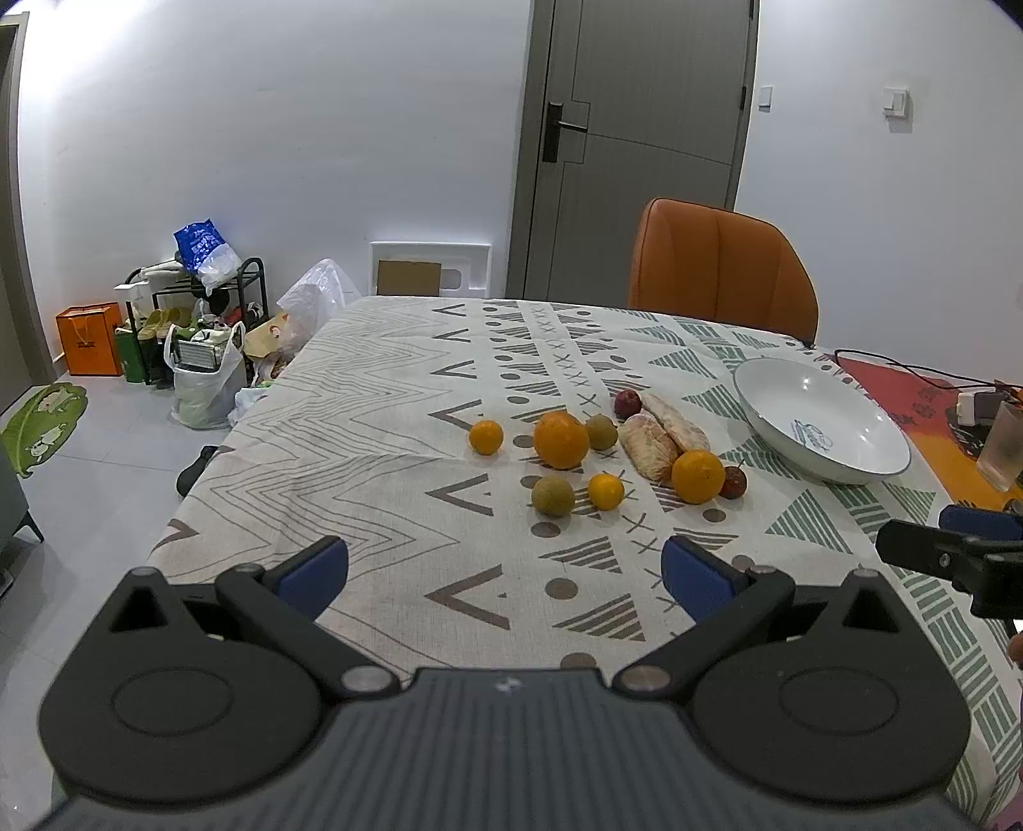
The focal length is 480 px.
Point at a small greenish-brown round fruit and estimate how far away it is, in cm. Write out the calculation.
Pixel: (552, 495)
Edges: (532, 495), (574, 495)
Apparent size = 574 - 532 = 42 px
True size ≈ 2.8 cm
Distance from the camera = focal length · true size / apparent size = 480 · 2.8 / 42 = 32.0 cm
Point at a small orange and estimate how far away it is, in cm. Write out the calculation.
Pixel: (559, 436)
Edges: (537, 423), (582, 457)
Apparent size = √((582 - 537)² + (457 - 423)²) = 56 px
True size ≈ 4.1 cm
Distance from the camera = focal length · true size / apparent size = 480 · 4.1 / 56 = 35.1 cm
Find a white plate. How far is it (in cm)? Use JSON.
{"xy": [811, 417], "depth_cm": 44.5}
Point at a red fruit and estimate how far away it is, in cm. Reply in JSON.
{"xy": [626, 402], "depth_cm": 40.8}
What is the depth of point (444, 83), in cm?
138.4
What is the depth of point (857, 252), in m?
1.01
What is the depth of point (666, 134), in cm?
151.5
